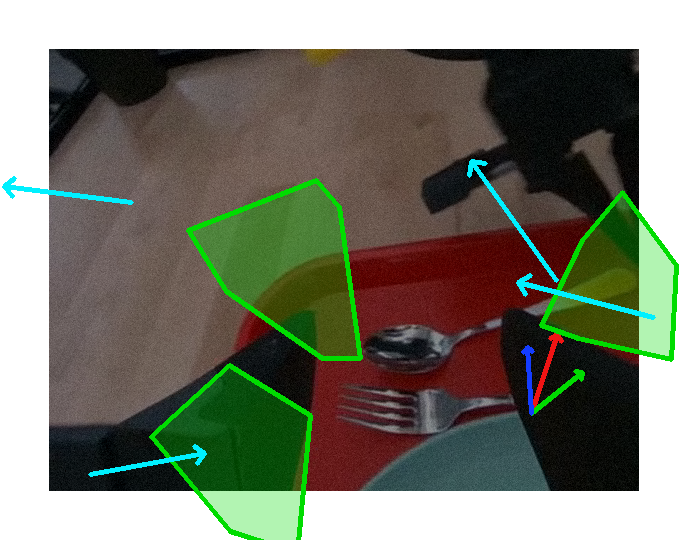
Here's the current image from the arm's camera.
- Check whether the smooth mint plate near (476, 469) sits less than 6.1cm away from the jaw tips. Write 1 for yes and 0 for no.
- 0
